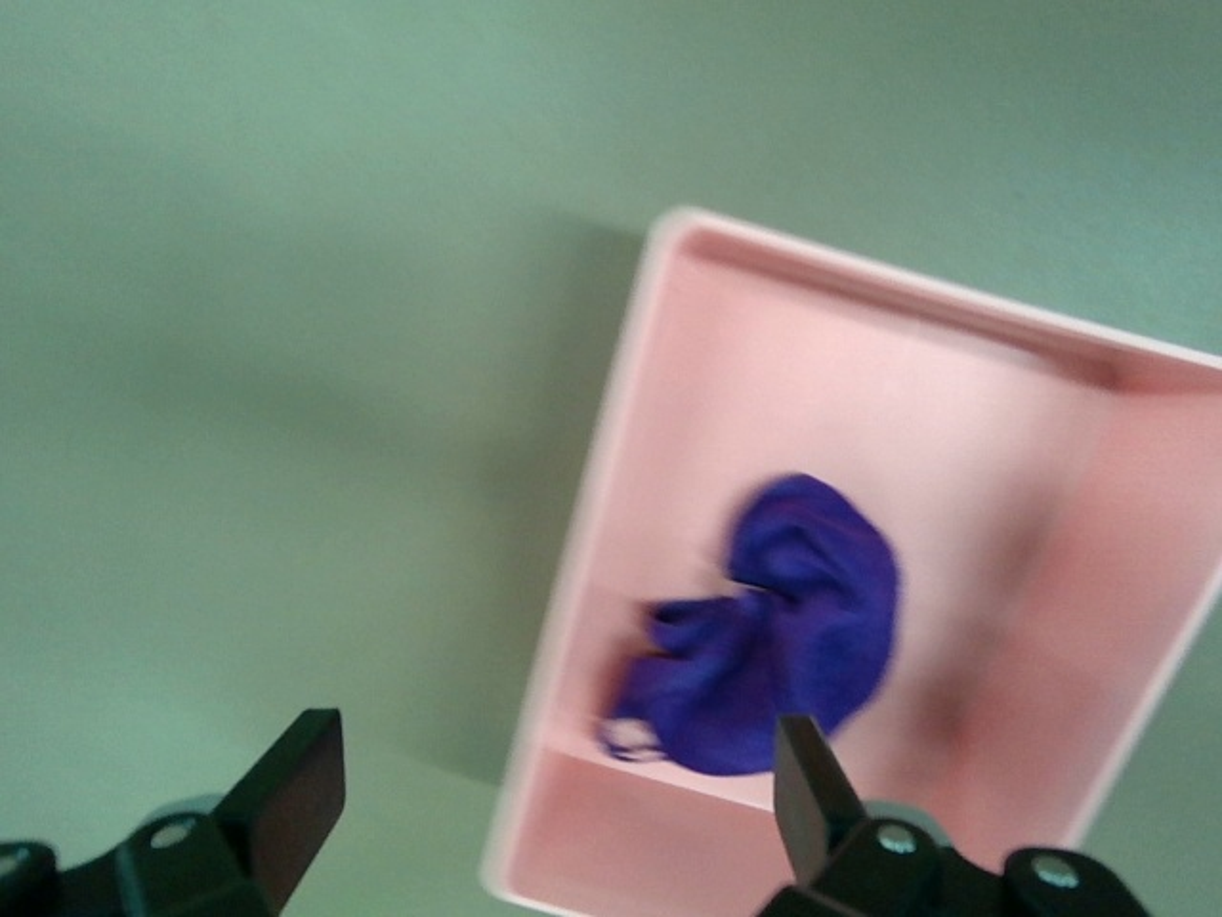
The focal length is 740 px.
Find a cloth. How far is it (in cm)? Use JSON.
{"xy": [795, 640], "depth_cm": 34.7}
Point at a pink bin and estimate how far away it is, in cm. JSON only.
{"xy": [1028, 449], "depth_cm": 36.6}
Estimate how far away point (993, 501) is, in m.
0.375
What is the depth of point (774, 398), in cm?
37.0
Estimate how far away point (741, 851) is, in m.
0.403
